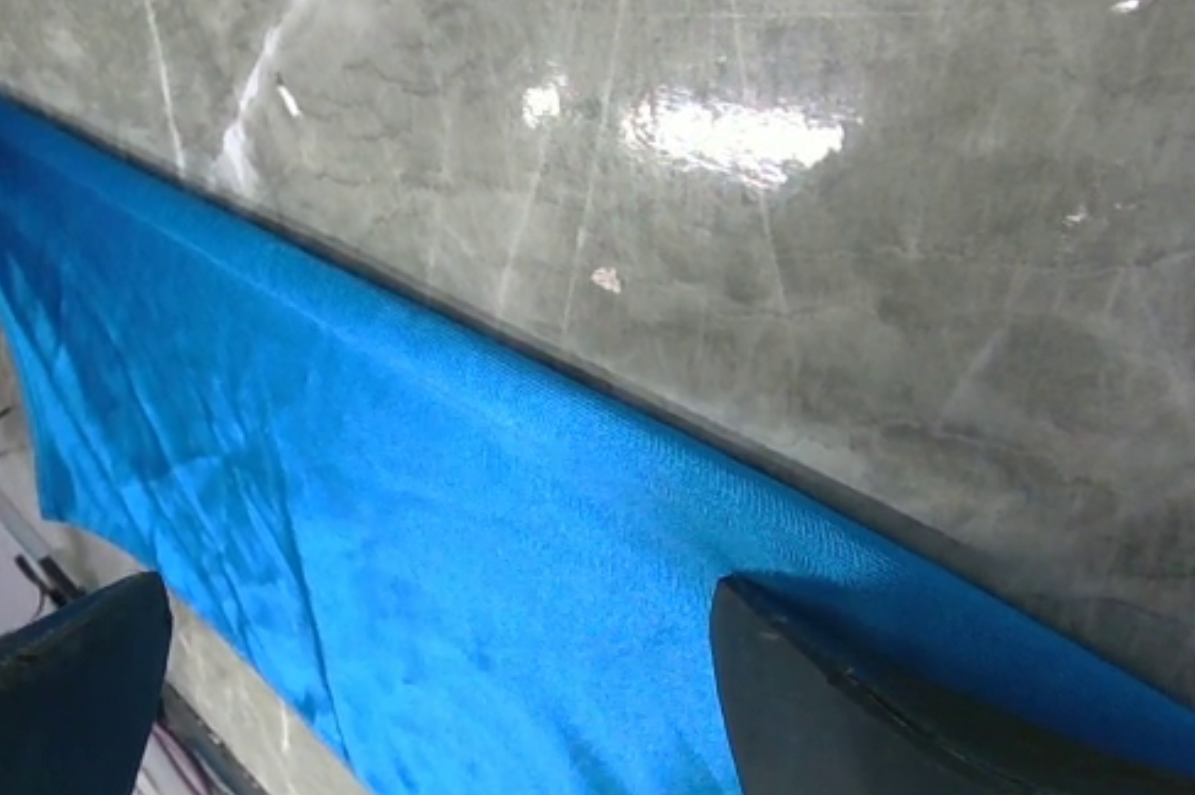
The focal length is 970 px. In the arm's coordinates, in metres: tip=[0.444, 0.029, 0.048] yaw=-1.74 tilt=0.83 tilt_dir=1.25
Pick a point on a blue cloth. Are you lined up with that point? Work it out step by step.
Blue cloth: at (455, 548)
Spot straight below the gripper: (584, 500)
Error right in the picture: about -0.036 m
Error up in the picture: about -0.042 m
Picture right, in the arm's axes = (cos(yaw), sin(yaw)) = (cos(-1.74), sin(-1.74)) = (-0.168, -0.986)
Picture up, in the arm's axes = (-sin(yaw), cos(yaw)) = (0.986, -0.168)
Move = error right * picture right + error up * picture up = -0.036 * (-0.168, -0.986) + (-0.042) * (0.986, -0.168) = (-0.035, 0.043) m
New position = tip + move = (0.444, 0.029) + (-0.035, 0.043) = (0.409, 0.072) m
Distance to move = sqrt((-0.035)^2 + 0.043^2) = 0.055 m
Lined up (within 0.02 m)? 0.055 >= 0.02, so no
